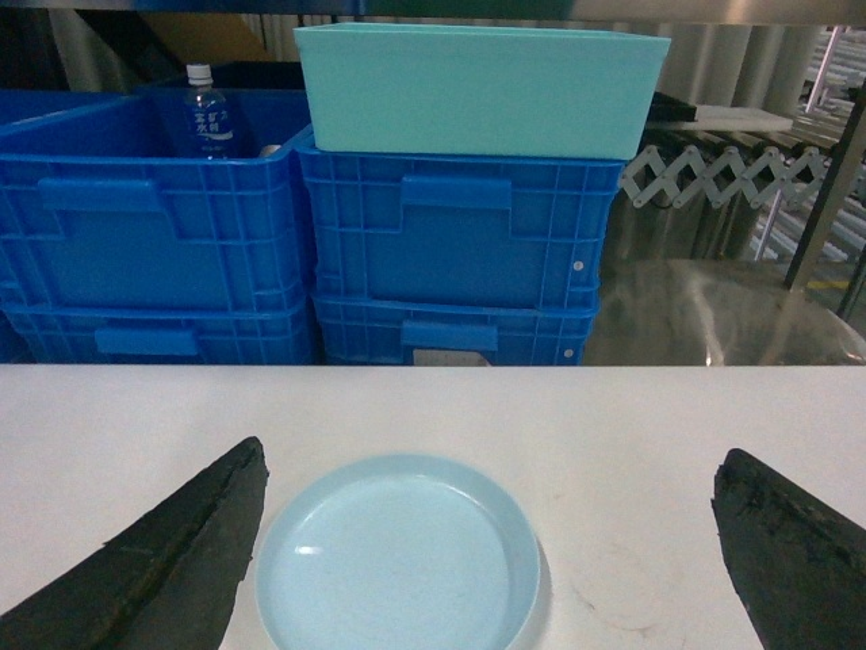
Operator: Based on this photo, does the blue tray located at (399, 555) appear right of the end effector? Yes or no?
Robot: no
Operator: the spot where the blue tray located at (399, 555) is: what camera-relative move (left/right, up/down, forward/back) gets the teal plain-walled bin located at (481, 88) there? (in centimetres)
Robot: left: 6.2 cm, then down: 36.4 cm, then back: 9.2 cm
